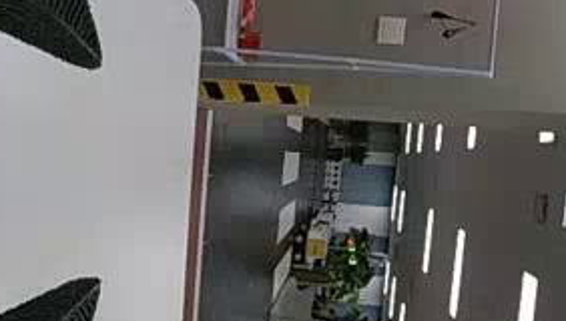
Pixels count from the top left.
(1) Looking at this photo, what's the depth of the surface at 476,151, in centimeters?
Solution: 599.2 cm
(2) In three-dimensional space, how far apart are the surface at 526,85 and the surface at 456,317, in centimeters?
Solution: 505.9 cm
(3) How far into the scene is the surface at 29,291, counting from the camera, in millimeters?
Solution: 323 mm
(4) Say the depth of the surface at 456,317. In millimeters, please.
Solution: 6125 mm
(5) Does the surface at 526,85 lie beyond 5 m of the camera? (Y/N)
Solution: N
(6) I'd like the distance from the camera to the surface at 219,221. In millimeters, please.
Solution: 3630 mm
